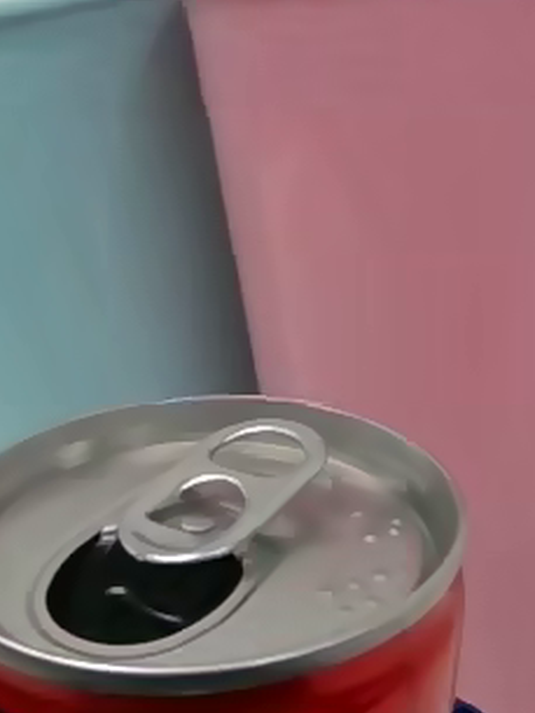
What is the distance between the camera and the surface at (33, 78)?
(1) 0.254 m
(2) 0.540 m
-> (1)
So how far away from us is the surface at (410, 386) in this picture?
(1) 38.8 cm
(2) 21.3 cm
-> (2)
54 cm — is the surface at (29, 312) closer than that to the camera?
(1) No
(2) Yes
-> (2)
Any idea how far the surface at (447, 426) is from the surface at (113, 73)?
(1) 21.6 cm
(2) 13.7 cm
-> (2)
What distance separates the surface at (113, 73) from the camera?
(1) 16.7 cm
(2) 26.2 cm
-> (2)
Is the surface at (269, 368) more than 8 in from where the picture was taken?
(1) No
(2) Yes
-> (2)
